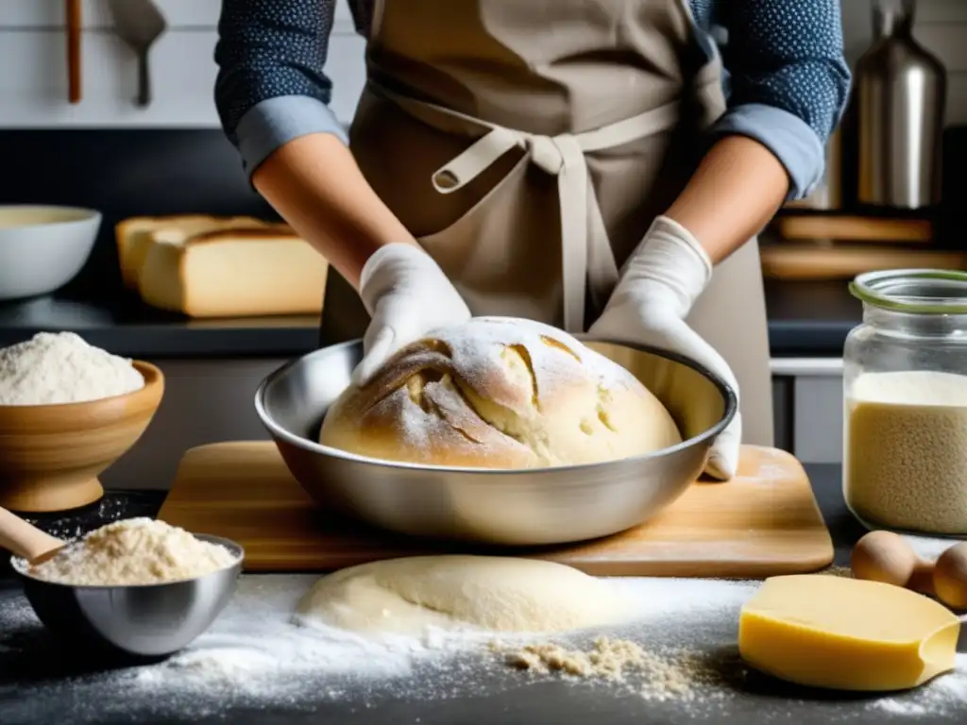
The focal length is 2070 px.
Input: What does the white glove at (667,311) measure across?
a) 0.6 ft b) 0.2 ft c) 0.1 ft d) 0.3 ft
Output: d
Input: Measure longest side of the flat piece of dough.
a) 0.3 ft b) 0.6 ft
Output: b
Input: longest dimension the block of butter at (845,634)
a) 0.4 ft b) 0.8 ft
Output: a
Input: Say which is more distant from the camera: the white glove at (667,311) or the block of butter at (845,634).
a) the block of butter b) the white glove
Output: b
